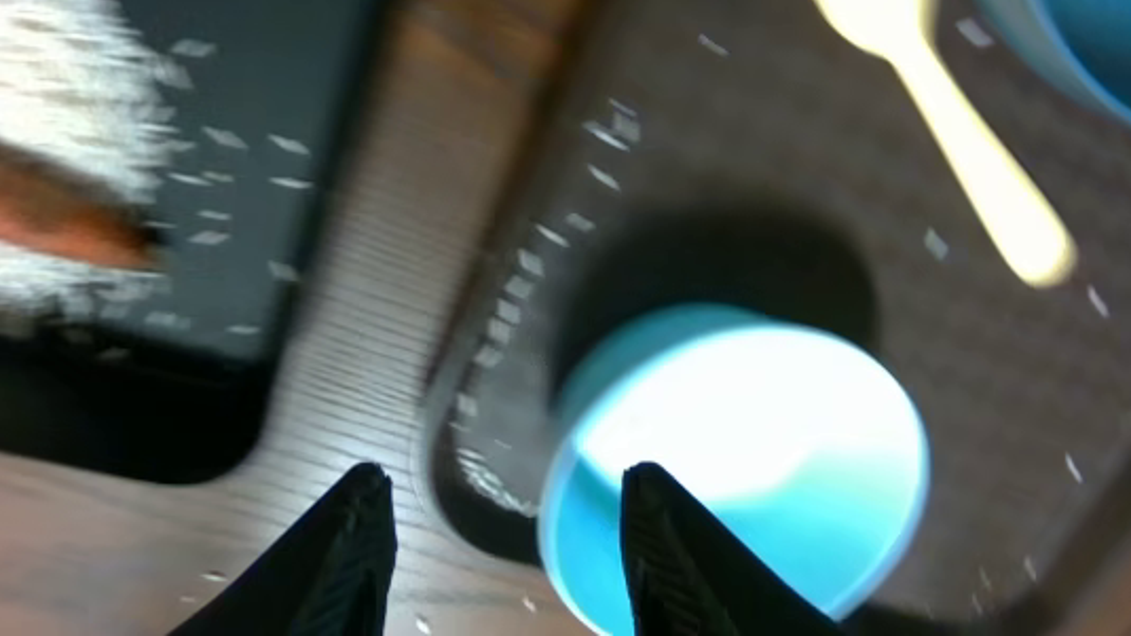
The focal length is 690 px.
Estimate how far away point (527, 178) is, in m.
0.217
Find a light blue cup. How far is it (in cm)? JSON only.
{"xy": [736, 396], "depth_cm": 24.8}
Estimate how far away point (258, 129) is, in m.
0.200
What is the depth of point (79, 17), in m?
0.183
